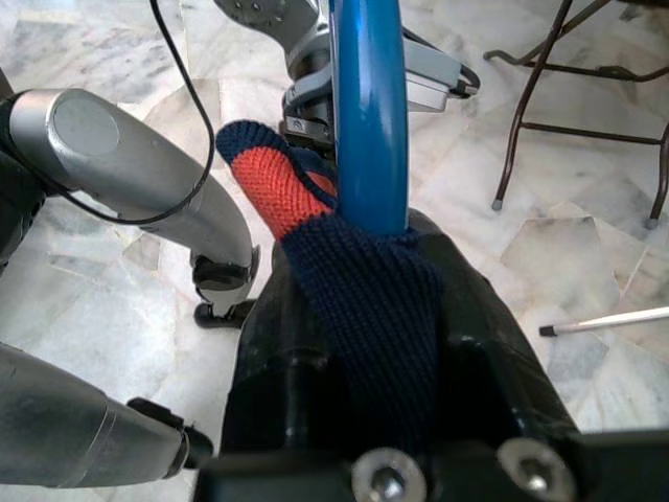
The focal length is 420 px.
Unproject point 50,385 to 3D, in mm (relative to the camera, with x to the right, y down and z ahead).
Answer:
(-234, 117, 347)

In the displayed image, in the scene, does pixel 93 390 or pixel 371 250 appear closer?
pixel 371 250

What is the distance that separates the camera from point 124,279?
1002 millimetres

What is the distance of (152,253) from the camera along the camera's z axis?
40.65 inches

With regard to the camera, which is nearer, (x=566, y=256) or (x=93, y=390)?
(x=93, y=390)

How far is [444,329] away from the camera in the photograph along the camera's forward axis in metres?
0.06

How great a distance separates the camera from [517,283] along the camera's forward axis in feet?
3.53

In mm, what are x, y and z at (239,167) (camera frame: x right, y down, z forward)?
(-15, -12, 69)

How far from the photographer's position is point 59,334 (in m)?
0.94

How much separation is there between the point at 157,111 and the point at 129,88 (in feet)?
0.41

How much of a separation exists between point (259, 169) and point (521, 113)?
122.2cm

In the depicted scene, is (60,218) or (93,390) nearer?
(93,390)

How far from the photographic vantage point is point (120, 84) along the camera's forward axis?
124.7cm

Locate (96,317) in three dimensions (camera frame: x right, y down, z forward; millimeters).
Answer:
(-542, 169, 961)

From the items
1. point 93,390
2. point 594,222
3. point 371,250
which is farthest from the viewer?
point 594,222

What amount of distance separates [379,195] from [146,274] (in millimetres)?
1053

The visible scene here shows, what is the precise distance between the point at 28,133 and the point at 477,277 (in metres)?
0.39

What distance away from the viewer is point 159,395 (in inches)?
35.34

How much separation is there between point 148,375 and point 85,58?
39.03 inches

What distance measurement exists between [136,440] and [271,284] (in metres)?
0.46

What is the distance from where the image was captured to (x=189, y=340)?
0.95 meters

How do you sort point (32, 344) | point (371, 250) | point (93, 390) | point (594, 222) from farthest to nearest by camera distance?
1. point (594, 222)
2. point (32, 344)
3. point (93, 390)
4. point (371, 250)

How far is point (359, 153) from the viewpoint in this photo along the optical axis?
0.06m
